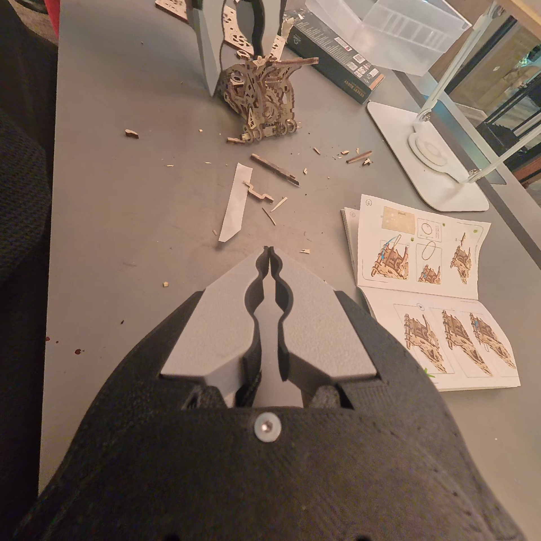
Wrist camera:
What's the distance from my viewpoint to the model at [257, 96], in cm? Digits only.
22.0
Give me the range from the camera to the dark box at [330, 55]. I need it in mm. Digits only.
349
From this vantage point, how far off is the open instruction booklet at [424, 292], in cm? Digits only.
23.0
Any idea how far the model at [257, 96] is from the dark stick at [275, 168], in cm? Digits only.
6.8
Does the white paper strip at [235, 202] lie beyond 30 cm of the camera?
No.
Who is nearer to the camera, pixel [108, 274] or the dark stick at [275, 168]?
pixel [108, 274]
